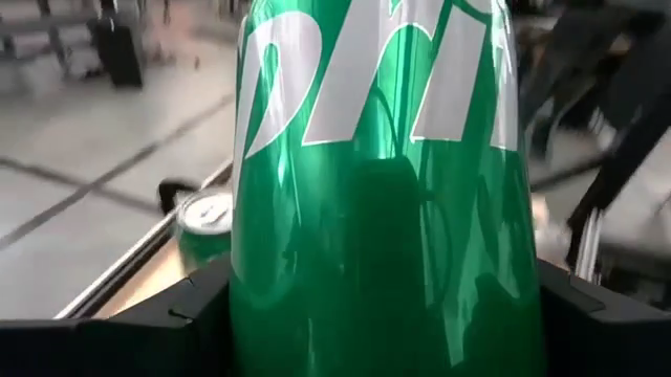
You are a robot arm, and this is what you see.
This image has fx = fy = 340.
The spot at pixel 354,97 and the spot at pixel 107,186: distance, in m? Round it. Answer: Approx. 2.4 metres
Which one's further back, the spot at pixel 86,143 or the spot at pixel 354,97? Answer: The spot at pixel 86,143
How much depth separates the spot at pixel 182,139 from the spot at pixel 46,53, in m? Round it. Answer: Approx. 0.5 metres
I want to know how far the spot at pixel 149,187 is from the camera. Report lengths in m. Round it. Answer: Approx. 2.0 metres
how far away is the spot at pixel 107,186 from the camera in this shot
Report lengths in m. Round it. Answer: Approx. 2.0 metres
